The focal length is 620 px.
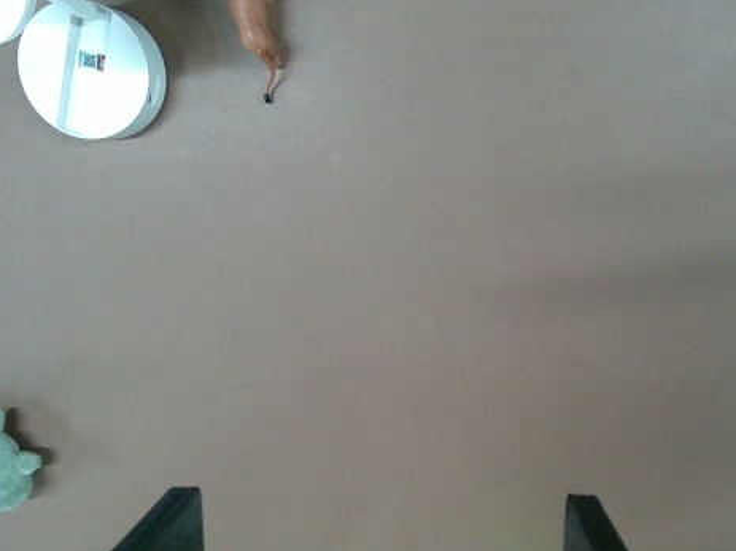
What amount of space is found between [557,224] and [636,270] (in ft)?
0.302

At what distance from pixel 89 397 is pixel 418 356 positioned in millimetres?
356

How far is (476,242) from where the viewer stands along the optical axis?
596 millimetres

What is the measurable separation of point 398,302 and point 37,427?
42.2 centimetres

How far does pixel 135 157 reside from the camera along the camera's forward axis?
0.616 metres

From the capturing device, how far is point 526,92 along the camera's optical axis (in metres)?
0.560

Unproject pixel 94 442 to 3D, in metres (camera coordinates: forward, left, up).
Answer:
(0.693, 0.298, -0.183)

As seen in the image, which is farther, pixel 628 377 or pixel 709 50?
pixel 628 377

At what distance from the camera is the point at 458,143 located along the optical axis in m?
0.577

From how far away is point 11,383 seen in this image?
2.255ft

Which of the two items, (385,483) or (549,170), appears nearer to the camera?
(549,170)

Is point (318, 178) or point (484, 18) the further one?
point (318, 178)

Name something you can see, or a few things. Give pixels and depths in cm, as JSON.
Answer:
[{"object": "lion", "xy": [240, 5], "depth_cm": 51.7}]

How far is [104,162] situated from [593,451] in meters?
0.576

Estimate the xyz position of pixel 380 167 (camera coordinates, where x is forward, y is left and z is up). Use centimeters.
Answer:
(59.0, -1.3, 10.2)

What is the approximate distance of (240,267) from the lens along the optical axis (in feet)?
2.062

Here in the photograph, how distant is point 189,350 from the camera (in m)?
0.655

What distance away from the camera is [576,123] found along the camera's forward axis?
1.839ft
